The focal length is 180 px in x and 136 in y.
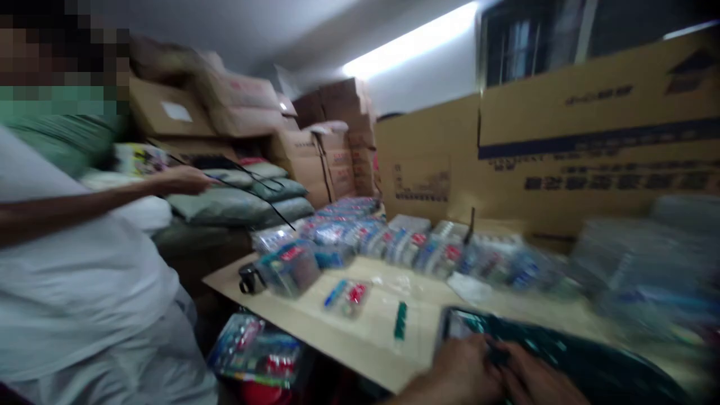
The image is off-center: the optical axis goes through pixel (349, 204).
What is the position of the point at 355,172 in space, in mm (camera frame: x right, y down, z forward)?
(80, -586, 2432)

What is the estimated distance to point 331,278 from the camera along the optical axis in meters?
0.631

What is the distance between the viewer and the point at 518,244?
0.579 meters

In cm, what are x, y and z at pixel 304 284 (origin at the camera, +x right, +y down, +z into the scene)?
(-15.0, 35.1, 59.6)

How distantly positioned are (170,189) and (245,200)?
23.10 inches

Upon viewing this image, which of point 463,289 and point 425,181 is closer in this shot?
point 463,289

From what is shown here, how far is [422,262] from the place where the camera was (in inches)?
22.55

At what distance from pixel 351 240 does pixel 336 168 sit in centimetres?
141.3

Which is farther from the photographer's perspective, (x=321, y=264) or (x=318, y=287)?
(x=321, y=264)

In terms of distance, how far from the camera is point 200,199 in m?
0.887

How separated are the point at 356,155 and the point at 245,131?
128.2 centimetres

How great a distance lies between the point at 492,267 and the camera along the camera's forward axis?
0.499 m

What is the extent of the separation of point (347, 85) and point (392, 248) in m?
2.250

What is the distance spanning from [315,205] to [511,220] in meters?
1.462

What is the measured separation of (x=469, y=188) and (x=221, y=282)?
1082 millimetres

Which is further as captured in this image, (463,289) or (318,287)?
(318,287)

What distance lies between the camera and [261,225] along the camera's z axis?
1.240 meters

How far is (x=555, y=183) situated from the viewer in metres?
0.526

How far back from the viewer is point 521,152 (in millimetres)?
535

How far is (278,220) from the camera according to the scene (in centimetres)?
131.1

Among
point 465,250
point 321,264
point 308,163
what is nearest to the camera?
point 465,250

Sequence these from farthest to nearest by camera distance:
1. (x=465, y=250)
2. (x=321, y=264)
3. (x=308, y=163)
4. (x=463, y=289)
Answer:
(x=308, y=163), (x=321, y=264), (x=465, y=250), (x=463, y=289)

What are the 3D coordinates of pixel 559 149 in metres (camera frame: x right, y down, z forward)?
(0.582, -0.204, 0.494)
